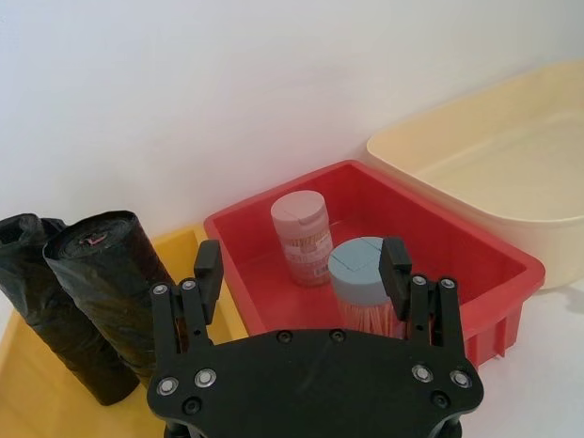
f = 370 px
<question>In terms of distance to the camera, which is greater: point 169,320 or the garbage bag at pixel 107,289? Tell me briefly.</question>
<answer>the garbage bag at pixel 107,289</answer>
<question>Which sits in front relative to the camera, point 319,210 or point 339,287? Tell me briefly.</question>
<answer>Point 339,287, I think.</answer>
<question>How far away does point 7,311 sit from the point where this was shot? Tell me briefly.</question>
<answer>Depth: 0.358 m.</answer>
<question>i need the depth for point 504,286
Tell me briefly.</question>
<answer>About 0.238 m from the camera.</answer>
<question>How far away from the viewer does point 504,375 sit? Tell me briefly.</question>
<answer>Depth: 0.259 m.</answer>
<question>Estimate how far from the lens point 556,49 is. Answer in a sentence.</question>
<answer>It's roughly 0.545 m from the lens.</answer>
<question>Point 504,286 to the garbage bag at pixel 107,289, how far? Answer in a sentence.</question>
<answer>The distance is about 0.237 m.</answer>
